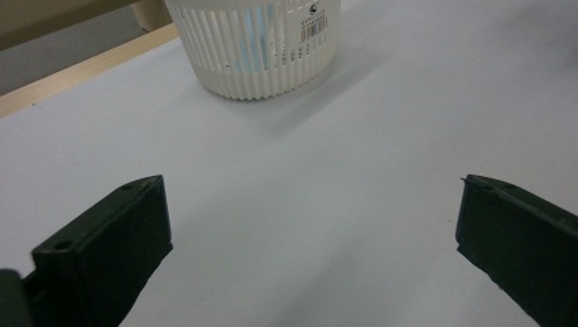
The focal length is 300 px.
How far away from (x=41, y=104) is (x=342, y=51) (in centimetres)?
31.8

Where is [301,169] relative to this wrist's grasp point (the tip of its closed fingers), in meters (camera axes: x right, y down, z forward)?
(0.000, -0.003, 0.109)

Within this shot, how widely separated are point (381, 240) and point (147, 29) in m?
2.16

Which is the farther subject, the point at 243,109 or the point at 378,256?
the point at 243,109

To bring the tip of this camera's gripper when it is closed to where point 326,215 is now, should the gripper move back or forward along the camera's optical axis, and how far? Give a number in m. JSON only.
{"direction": "forward", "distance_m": 0.082}

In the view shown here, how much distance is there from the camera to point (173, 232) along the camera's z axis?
0.20 meters

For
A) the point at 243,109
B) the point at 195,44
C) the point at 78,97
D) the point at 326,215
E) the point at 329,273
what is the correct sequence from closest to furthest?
the point at 329,273 → the point at 326,215 → the point at 195,44 → the point at 243,109 → the point at 78,97

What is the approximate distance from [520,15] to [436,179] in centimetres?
27.4

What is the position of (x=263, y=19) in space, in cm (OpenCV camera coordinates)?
(-1.8, -10.4, 21.3)

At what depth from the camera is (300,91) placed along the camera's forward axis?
0.28 meters

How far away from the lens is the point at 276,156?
233 millimetres

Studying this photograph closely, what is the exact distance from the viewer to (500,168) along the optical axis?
0.682 ft

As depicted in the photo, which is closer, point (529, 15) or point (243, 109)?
point (243, 109)

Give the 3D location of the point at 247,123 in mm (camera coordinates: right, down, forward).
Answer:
(-36, -35, 259)

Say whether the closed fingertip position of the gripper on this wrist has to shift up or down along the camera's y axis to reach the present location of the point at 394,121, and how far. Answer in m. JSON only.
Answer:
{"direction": "up", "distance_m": 0.042}

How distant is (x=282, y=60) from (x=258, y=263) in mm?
157

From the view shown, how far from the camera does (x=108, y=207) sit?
2.75 inches

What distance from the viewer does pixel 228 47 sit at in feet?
0.76

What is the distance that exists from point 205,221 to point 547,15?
0.42 metres

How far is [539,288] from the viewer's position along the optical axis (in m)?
0.07

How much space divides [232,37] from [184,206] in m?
0.13

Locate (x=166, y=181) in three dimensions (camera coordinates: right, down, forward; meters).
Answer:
(-0.093, 0.014, 0.225)

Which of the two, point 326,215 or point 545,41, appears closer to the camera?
point 326,215

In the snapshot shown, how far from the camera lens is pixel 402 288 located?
163mm

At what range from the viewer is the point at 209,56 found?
248 millimetres

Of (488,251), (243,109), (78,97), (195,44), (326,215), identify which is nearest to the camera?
(488,251)

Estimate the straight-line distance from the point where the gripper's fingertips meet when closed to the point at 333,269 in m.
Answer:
0.08
